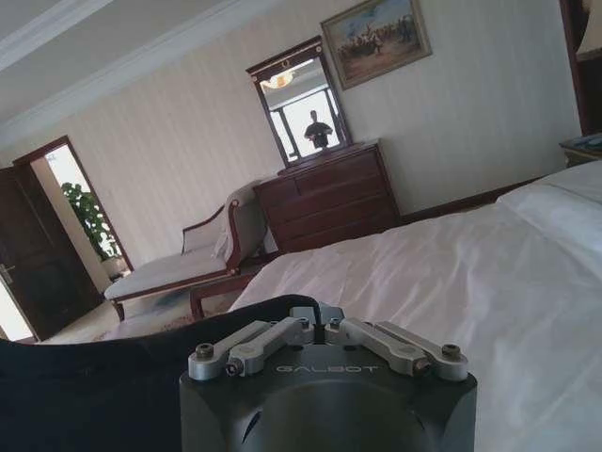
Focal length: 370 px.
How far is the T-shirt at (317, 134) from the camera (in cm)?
340.7
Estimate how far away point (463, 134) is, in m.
3.15
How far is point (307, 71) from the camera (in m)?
3.25
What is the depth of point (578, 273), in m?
0.88
